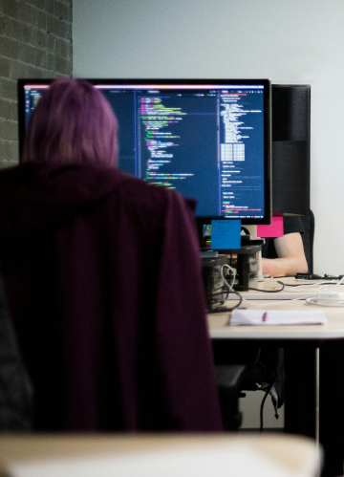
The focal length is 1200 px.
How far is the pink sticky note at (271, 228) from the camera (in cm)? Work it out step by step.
Endpoints: (256, 226), (283, 226)
Real size ≈ 7.7 cm
Apparent size = 283 - 256 = 27 px
Distance = focal length · real size / apparent size = 1200 · 7.7 / 27 = 342.2 cm
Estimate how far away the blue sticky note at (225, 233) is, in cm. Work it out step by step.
Endpoints: (225, 219), (225, 250)
Real size ≈ 8.1 cm
Apparent size = 250 - 219 = 31 px
Distance = focal length · real size / apparent size = 1200 · 8.1 / 31 = 313.5 cm
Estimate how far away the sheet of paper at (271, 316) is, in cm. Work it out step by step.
Endpoints: (229, 317), (325, 316)
Real size ≈ 22.9 cm
Apparent size = √((325 - 229)² + (317 - 316)²) = 96 px
Distance = focal length · real size / apparent size = 1200 · 22.9 / 96 = 286.2 cm
